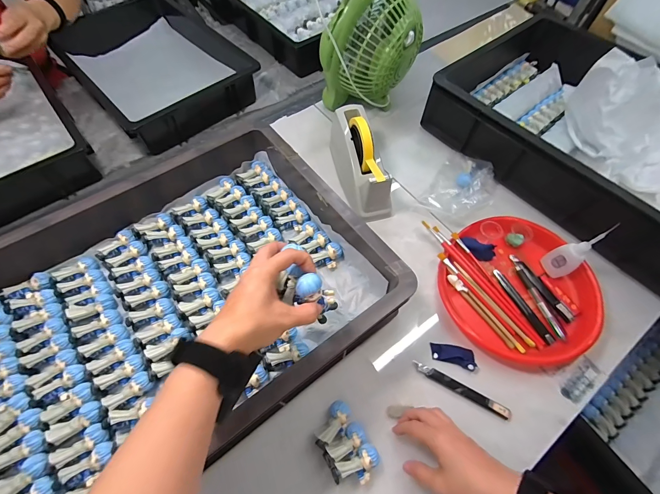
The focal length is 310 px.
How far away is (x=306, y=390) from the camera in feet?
1.459

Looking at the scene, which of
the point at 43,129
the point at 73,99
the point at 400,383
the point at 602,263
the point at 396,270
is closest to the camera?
the point at 396,270

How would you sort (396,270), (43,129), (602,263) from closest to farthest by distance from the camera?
(396,270) → (602,263) → (43,129)

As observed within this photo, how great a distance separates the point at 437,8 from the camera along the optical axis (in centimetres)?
142.5

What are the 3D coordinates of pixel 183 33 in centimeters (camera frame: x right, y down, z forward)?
(-39.2, -57.4, 84.1)

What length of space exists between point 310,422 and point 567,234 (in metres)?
0.562

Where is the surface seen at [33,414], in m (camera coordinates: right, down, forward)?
(-0.365, 0.206, 0.387)

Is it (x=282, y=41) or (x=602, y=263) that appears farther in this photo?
(x=282, y=41)

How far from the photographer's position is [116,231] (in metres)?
0.519

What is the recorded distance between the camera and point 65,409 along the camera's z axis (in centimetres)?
38.4

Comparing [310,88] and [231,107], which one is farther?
[310,88]

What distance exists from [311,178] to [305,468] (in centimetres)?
40.4

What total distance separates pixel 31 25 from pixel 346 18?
0.590 metres

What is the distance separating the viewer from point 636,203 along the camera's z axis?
1.553 feet

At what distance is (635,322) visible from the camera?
512mm

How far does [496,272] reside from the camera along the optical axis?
540 millimetres

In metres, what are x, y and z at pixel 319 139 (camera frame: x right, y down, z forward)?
(-0.024, -0.242, 0.702)

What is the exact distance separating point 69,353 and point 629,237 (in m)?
0.849

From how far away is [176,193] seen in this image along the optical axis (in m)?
0.549

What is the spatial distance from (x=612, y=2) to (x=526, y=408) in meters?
0.875

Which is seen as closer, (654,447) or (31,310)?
(31,310)

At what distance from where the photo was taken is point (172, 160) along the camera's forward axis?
51.8 cm

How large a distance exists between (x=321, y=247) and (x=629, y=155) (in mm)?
590
